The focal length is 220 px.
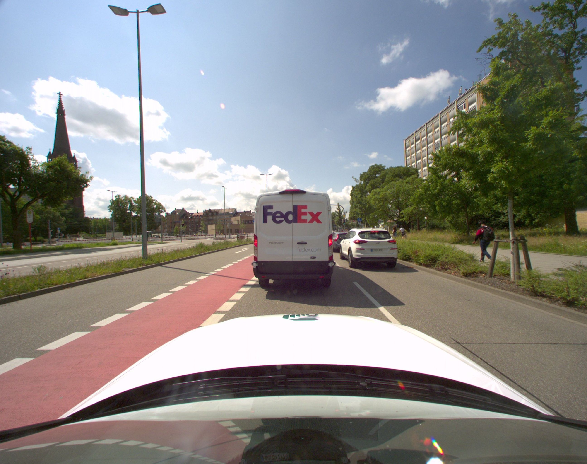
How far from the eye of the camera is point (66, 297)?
5.34m

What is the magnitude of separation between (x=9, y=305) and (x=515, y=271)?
11.6 metres

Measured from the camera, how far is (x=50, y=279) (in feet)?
21.2

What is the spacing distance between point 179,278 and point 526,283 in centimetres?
934

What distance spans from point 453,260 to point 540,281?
3.11 m

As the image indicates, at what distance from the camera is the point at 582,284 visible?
3.81 meters

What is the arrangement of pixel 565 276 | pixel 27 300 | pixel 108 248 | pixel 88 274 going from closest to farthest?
1. pixel 565 276
2. pixel 27 300
3. pixel 88 274
4. pixel 108 248

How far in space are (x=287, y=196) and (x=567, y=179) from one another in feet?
55.0

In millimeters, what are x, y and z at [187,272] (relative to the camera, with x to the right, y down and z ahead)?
(-4197, 1561, 8389)

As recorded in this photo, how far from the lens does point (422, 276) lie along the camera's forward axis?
7.26m

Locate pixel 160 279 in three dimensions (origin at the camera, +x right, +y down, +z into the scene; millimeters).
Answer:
(-4511, 1569, 7245)

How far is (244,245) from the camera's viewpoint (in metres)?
23.5

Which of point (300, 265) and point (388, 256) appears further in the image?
point (388, 256)

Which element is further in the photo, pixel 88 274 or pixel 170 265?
pixel 170 265

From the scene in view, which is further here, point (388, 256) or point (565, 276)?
point (388, 256)

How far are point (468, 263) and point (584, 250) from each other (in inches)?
246

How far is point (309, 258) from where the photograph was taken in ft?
17.1

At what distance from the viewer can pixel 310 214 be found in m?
5.33

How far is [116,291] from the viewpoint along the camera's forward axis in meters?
5.83

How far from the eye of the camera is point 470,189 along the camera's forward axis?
6.27m

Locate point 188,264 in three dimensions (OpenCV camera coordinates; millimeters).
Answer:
(-5142, 1569, 10338)

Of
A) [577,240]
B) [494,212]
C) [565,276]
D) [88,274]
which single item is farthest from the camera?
[494,212]

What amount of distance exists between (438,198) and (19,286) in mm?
21611
